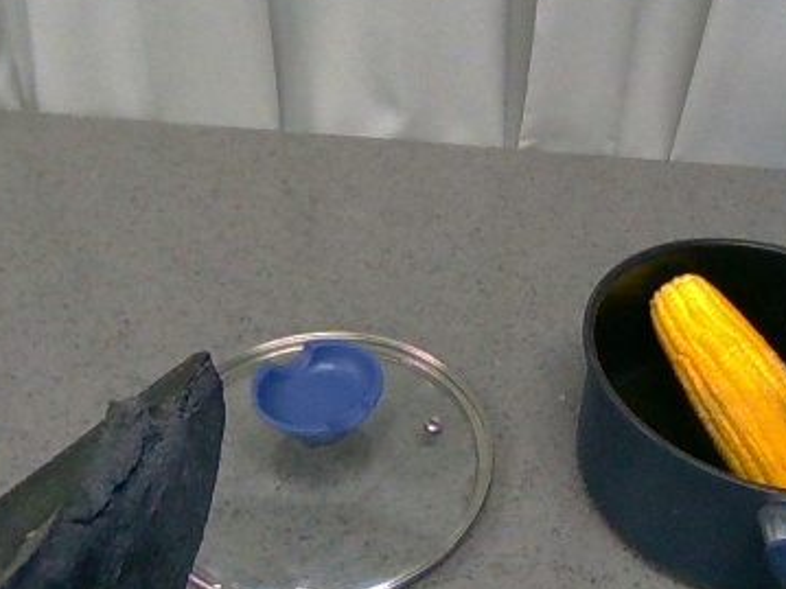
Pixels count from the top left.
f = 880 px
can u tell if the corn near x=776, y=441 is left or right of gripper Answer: For the corn near x=776, y=441, it's right.
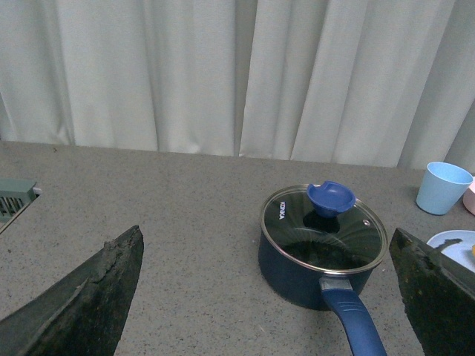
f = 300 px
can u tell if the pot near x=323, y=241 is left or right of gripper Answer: For the pot near x=323, y=241, it's right.
